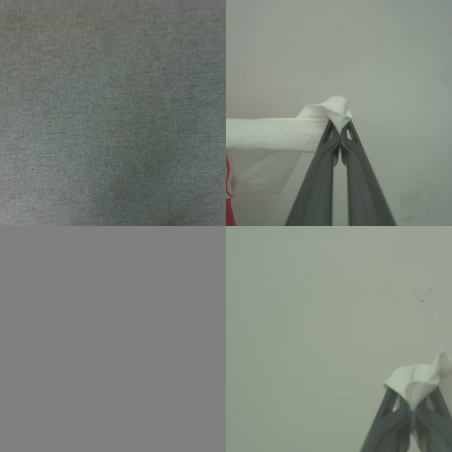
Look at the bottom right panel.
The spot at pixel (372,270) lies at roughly 376 millimetres from the camera.
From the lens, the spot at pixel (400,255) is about 366 millimetres away.
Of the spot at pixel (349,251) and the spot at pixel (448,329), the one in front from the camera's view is the spot at pixel (448,329).
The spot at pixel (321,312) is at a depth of 379 millimetres.
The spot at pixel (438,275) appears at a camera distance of 338 millimetres.
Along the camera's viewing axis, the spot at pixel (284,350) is 386 millimetres out.
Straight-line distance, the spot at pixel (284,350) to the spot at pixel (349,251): 167 millimetres.
